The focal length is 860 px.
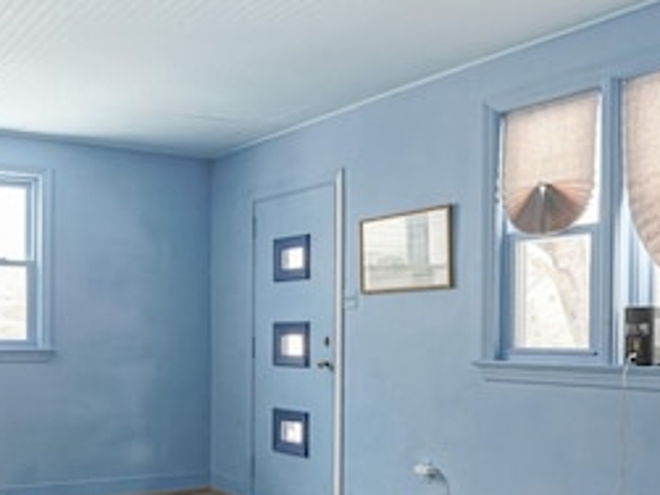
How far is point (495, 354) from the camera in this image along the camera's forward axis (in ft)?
14.4

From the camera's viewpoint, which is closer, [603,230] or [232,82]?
[603,230]

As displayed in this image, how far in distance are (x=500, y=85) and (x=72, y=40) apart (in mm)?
2058

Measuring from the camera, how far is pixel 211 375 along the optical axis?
646cm

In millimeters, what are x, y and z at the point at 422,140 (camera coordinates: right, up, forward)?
(455, 554, 4886)

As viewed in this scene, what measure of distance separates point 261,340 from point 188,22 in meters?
2.70

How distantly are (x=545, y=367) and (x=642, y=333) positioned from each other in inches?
19.9

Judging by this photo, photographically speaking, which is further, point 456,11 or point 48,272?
point 48,272

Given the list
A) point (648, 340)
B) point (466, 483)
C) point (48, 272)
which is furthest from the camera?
point (48, 272)

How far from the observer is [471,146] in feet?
15.1

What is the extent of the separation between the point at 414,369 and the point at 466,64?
1.58 metres

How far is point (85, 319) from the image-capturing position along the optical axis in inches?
232

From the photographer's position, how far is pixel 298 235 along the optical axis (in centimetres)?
571

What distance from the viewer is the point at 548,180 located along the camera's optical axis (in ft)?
14.1

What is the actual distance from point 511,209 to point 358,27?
116 centimetres

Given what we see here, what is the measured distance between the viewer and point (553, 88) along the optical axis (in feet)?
14.0

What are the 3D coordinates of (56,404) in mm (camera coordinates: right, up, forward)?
(-1889, -1081, 5692)

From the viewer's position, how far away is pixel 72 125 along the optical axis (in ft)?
18.0

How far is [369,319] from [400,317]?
0.26 meters

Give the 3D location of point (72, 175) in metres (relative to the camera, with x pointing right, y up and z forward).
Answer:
(-1.81, 0.52, 5.92)

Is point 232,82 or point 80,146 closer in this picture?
point 232,82

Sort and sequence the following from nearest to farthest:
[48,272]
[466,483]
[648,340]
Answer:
[648,340], [466,483], [48,272]

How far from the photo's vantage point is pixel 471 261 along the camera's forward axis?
14.9 feet
